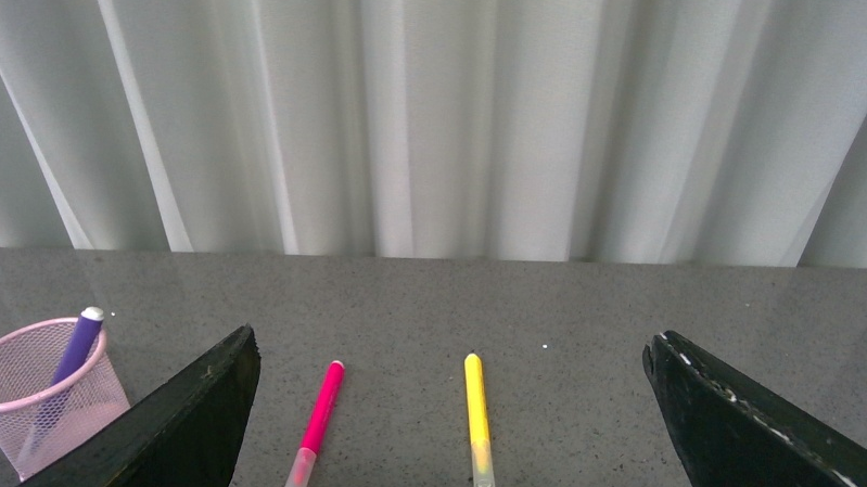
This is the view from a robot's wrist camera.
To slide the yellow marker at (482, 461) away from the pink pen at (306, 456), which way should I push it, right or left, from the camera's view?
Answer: right
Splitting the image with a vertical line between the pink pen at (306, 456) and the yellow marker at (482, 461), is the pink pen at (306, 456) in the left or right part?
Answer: left
